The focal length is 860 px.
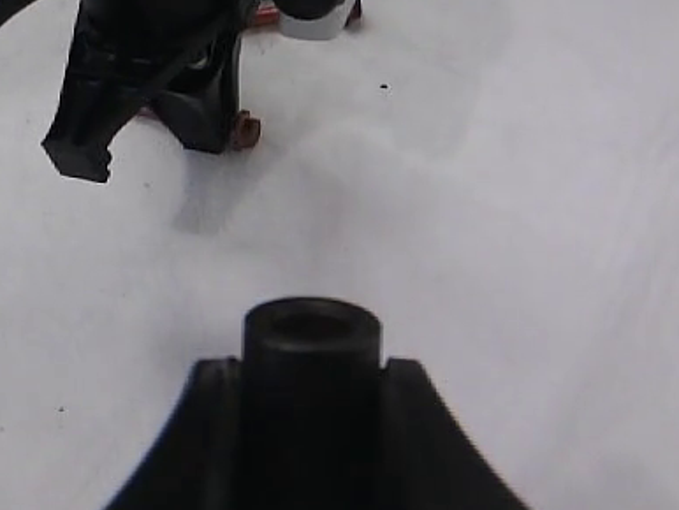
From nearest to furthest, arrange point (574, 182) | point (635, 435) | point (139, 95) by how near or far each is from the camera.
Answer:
point (139, 95)
point (635, 435)
point (574, 182)

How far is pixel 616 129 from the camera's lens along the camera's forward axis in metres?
0.43

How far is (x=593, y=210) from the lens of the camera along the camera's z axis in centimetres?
40.9

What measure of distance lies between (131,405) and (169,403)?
16 millimetres

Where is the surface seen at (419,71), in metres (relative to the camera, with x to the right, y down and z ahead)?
(0.042, -0.095, 0.437)

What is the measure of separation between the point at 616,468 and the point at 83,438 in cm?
21.4

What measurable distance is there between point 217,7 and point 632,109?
0.771 feet

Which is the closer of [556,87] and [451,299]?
[451,299]

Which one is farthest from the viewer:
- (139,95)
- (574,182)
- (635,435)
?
(574,182)

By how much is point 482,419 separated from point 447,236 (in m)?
0.08

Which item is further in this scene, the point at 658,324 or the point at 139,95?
the point at 658,324

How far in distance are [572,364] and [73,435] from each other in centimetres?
20.9

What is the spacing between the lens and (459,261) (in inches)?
15.57

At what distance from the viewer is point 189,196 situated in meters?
0.40

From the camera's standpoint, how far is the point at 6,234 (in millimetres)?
387

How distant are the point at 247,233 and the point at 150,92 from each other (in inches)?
4.39

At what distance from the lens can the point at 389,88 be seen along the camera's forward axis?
43.2cm

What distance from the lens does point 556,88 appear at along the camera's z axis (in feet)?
1.43

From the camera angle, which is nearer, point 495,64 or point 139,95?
point 139,95

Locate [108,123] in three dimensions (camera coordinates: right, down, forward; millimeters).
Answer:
(-81, -46, 294)

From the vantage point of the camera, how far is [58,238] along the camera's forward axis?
388 millimetres

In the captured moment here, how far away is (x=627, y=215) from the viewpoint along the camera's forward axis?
0.41 meters

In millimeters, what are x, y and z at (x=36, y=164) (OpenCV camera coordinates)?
(-145, -43, 403)
